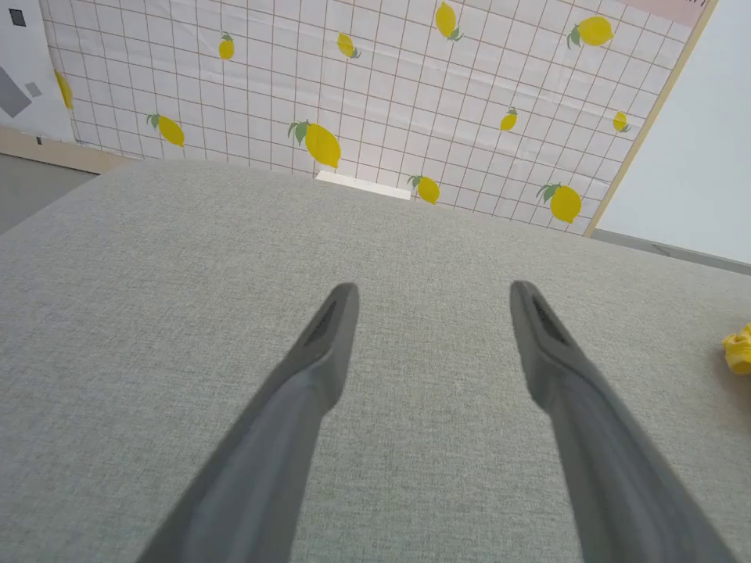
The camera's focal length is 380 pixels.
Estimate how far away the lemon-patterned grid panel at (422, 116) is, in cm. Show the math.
Physical size ≈ 129.6 cm
Edges: (70, 116), (648, 116)
Size in pixels = 648 - 70 = 578 px
Distance from the camera = focal length × physical size / size in pixels = 380 × 129.6 / 578 = 85.2 cm
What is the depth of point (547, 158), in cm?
87.8
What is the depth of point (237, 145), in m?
0.88
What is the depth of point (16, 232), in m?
0.25
